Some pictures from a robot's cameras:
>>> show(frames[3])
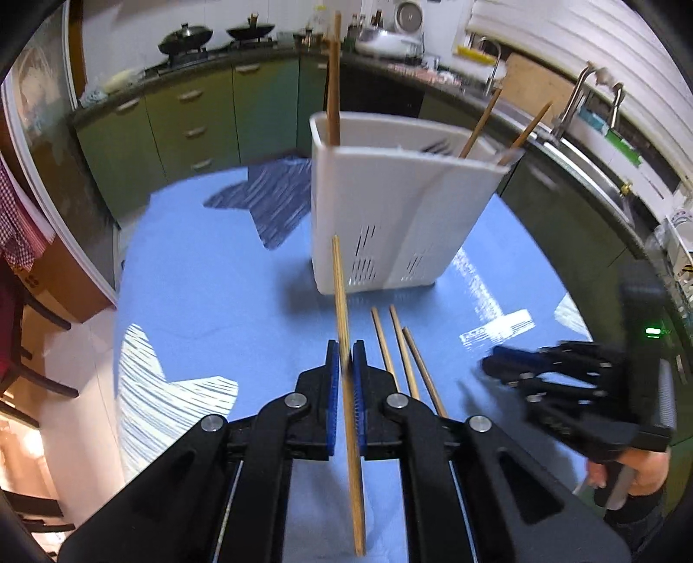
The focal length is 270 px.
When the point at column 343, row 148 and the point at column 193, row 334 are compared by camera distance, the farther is the point at column 193, row 334.
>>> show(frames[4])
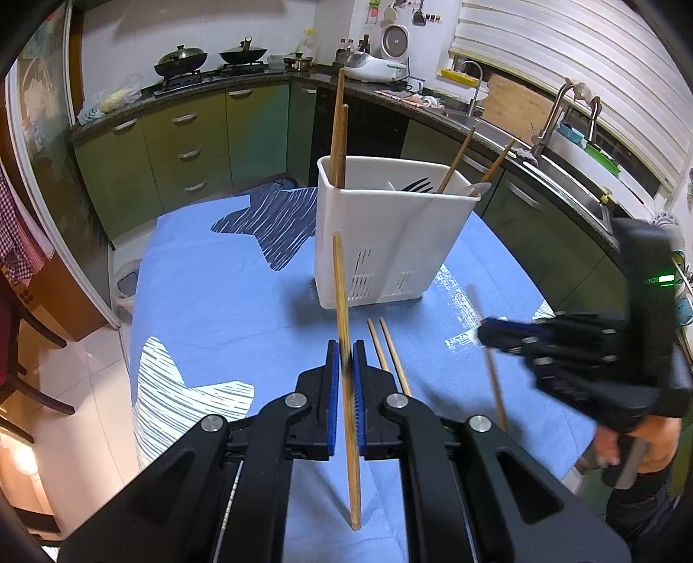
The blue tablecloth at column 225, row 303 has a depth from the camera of 28.5 centimetres.
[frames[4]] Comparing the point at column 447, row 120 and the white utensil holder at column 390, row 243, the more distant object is the point at column 447, row 120.
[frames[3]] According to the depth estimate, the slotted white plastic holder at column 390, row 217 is 18.0 centimetres from the camera.
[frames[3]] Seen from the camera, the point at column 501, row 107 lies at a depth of 69.9 centimetres.
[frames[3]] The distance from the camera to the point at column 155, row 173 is 110.4 centimetres.
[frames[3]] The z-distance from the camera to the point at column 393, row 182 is 15.3 centimetres.
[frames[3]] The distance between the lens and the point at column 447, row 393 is 21.5 centimetres.
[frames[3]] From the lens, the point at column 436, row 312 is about 26.4 centimetres away.
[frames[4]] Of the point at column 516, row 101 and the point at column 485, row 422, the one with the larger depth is the point at column 516, row 101.
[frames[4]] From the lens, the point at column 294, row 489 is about 17.5 centimetres away.
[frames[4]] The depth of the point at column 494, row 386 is 25.9 centimetres.
